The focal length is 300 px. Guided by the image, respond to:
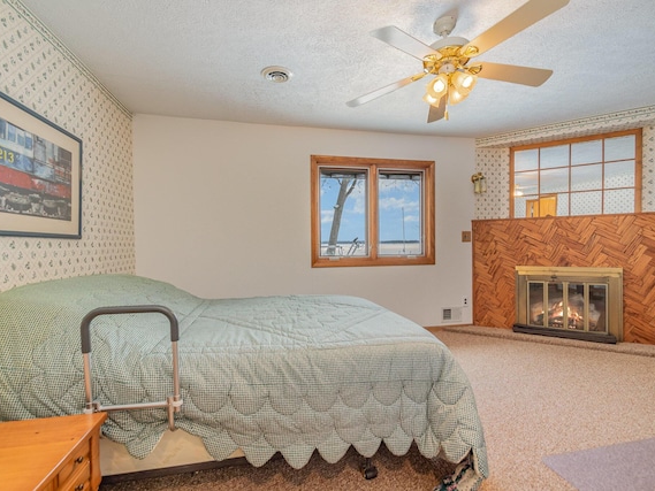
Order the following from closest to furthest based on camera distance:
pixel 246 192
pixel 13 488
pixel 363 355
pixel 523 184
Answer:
pixel 13 488 < pixel 363 355 < pixel 246 192 < pixel 523 184

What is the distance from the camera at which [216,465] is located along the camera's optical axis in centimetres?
129

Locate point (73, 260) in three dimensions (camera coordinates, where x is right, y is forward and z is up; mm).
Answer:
(-1709, 2002, -101)

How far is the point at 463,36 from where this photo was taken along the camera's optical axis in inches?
75.5

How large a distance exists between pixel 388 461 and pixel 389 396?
1.59 feet

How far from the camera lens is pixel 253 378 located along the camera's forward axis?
1.22 metres

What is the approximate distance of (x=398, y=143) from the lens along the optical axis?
12.2 feet

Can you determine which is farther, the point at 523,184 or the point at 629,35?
the point at 523,184

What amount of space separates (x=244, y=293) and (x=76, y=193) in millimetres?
1725

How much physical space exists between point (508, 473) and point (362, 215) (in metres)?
2.72

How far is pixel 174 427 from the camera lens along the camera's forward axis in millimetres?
1169

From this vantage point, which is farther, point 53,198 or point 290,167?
point 290,167

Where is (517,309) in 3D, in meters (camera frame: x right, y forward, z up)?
(2.23, 3.63, -0.76)

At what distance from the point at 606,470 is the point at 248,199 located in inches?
128

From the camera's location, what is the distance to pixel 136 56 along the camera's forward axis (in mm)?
2064

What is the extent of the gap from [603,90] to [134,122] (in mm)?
4326

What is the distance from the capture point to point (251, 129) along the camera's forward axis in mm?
3270

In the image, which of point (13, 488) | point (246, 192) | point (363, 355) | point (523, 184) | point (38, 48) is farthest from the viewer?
point (523, 184)

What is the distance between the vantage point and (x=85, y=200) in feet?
7.12

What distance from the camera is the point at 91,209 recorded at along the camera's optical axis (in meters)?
2.25

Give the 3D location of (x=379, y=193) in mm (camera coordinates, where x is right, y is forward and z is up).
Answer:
(634, 3763, 638)

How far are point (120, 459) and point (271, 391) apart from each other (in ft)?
2.20
